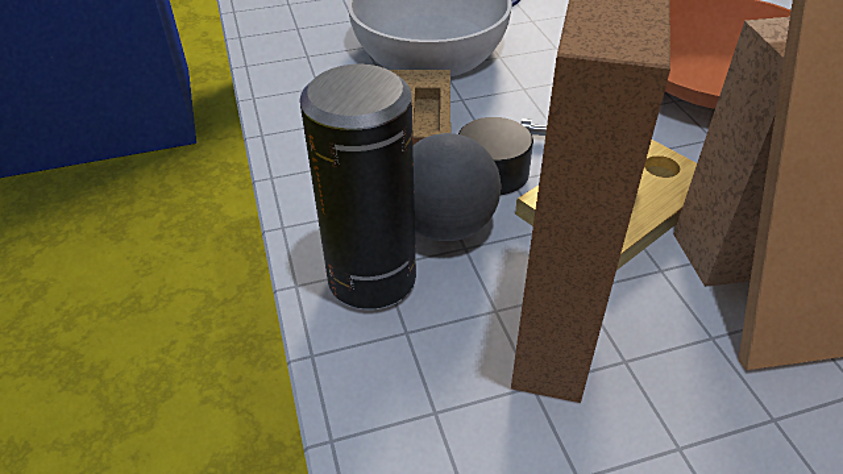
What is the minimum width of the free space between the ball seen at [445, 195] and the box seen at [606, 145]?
37 millimetres
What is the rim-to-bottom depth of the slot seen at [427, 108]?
10 millimetres
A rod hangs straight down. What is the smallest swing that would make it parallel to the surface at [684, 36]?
59 degrees
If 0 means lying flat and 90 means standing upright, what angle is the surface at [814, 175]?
70 degrees
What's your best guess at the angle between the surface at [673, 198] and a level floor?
0 degrees
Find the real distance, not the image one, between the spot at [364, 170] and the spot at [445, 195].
82 millimetres
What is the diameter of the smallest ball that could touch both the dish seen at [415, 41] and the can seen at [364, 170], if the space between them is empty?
187 millimetres
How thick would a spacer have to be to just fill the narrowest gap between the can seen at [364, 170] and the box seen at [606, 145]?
67 millimetres
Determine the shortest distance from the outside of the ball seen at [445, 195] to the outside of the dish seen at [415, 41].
131 millimetres
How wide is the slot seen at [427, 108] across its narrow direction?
19 millimetres
